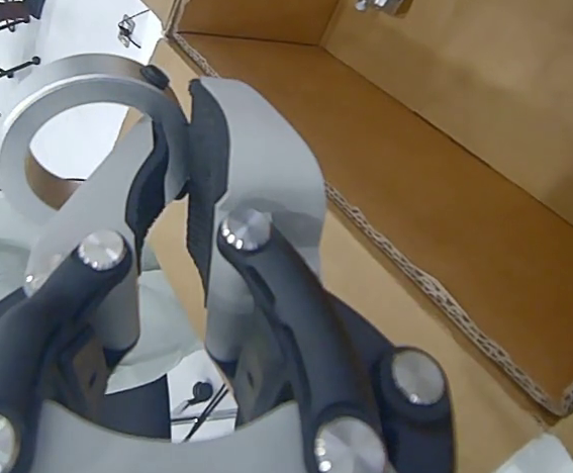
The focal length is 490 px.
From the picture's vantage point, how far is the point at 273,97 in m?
0.299

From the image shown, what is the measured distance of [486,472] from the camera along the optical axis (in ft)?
0.680

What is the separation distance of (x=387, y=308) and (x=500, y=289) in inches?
2.07

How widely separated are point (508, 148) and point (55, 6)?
291.7 cm

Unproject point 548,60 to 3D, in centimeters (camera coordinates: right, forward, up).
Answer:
(15.7, 29.9, 10.4)

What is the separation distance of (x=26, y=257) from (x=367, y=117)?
1.891 feet

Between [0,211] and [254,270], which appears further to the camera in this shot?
[0,211]

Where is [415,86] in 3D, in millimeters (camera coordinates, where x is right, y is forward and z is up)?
(95, 364, 110)

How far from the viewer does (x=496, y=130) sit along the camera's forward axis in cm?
33.1

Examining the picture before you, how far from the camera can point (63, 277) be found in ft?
0.256

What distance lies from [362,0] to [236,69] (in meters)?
0.122

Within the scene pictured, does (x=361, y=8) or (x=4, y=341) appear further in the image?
(x=361, y=8)

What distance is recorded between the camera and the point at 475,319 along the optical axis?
21.2 centimetres

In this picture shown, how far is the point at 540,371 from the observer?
203 millimetres

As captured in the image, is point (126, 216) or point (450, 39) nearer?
point (126, 216)

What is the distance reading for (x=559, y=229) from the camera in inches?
12.06

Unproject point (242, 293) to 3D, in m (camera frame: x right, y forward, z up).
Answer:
(-0.008, 0.087, -0.010)

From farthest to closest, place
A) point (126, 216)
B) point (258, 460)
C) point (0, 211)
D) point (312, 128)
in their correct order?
point (0, 211) > point (312, 128) > point (126, 216) > point (258, 460)

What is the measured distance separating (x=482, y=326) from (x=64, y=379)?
0.567ft

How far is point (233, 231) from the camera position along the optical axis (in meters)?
0.084

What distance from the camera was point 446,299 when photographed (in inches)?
8.48

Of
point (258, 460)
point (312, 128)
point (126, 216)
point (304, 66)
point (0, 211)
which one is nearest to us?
point (258, 460)

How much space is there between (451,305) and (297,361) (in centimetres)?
15.4
